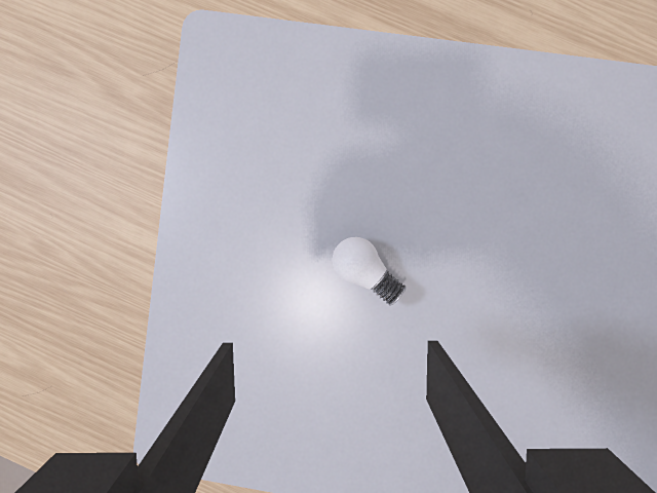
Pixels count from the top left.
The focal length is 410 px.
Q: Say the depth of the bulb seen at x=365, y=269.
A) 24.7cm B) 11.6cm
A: A)
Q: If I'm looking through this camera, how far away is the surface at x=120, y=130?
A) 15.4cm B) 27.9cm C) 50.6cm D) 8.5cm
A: B)
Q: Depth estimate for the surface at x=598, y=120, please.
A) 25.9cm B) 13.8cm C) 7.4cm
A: A)
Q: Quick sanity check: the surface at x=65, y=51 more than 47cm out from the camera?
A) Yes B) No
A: B)
